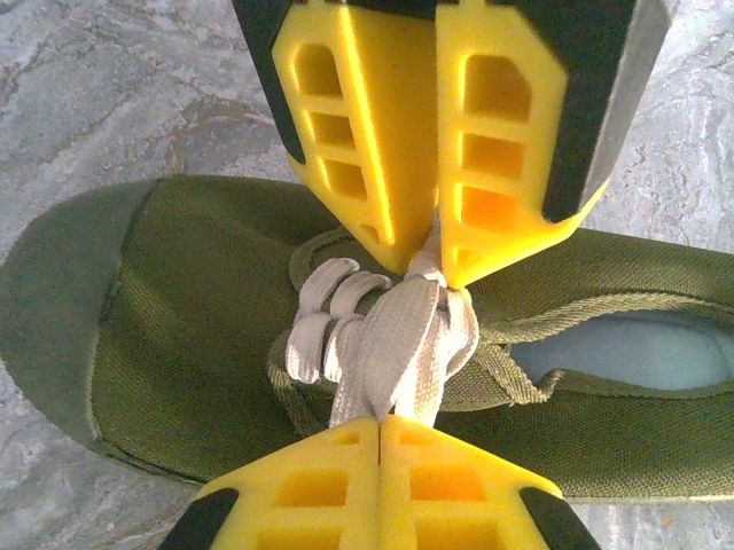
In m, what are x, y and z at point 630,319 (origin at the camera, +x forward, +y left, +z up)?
(0.138, -0.080, -0.013)

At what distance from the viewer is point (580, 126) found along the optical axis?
0.205 feet

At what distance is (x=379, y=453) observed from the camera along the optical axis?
2.91 inches

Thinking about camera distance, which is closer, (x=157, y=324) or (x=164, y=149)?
(x=157, y=324)

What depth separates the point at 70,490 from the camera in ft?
0.458

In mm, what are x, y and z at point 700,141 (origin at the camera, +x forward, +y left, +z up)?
(222, -163, 67)

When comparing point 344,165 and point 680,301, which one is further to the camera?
point 680,301

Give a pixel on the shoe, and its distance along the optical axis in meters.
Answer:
(172,334), 0.129 meters

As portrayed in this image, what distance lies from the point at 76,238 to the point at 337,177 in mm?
91

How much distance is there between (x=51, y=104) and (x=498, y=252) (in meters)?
0.230

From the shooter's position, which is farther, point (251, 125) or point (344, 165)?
point (251, 125)

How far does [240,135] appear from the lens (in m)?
0.209

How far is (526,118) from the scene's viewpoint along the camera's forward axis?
67 mm

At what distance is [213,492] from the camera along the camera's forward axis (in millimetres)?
63

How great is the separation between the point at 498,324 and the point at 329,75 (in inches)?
2.81

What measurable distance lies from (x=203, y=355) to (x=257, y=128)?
12.5 cm

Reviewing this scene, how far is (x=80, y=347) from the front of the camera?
0.124 meters

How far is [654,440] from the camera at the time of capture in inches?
4.72

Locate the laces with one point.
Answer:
[396,334]
